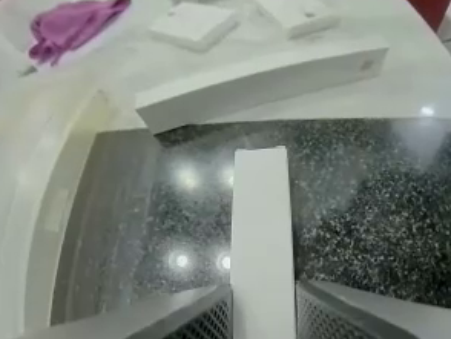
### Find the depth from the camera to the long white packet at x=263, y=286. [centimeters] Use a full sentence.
From the viewpoint of this photo, the long white packet at x=263, y=286 is 11.3 centimeters away.

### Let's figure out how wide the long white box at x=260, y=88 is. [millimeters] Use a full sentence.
Edge to edge, the long white box at x=260, y=88 spans 31 millimeters.

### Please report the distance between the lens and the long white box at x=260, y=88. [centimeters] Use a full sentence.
From the lens, the long white box at x=260, y=88 is about 15.5 centimeters away.

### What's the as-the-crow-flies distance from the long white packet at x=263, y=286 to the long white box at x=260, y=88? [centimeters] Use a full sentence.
Between the long white packet at x=263, y=286 and the long white box at x=260, y=88, the distance is 12.4 centimeters.

